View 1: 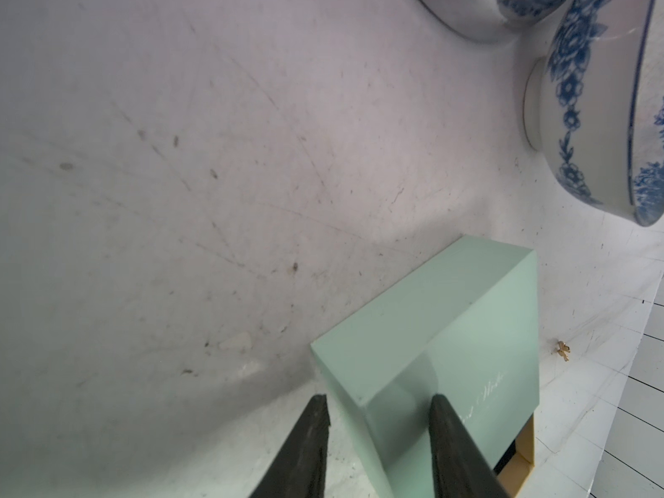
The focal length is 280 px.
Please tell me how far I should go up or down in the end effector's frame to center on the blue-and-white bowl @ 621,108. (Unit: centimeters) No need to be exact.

up by 8 centimetres

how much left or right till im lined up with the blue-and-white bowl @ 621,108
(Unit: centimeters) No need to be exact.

right by 9 centimetres

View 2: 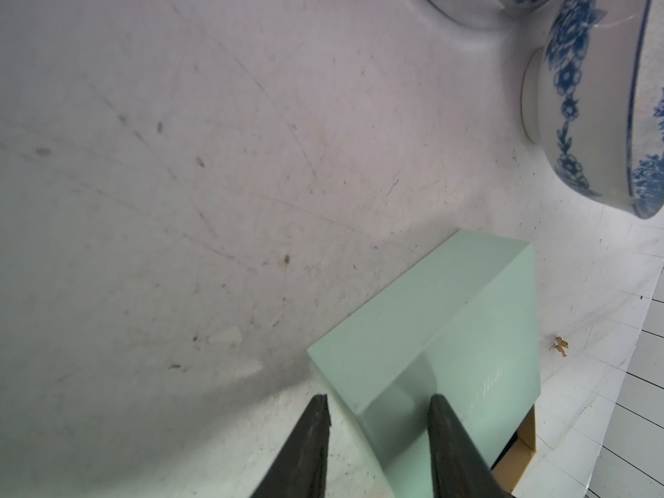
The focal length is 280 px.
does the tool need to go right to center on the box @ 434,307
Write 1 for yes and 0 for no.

1

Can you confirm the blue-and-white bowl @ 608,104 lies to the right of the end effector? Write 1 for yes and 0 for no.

1

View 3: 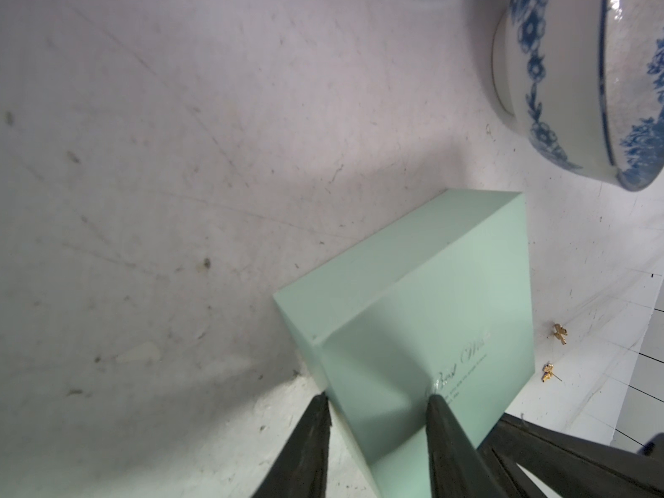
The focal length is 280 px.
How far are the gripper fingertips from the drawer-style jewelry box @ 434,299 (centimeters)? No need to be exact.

about 4 centimetres

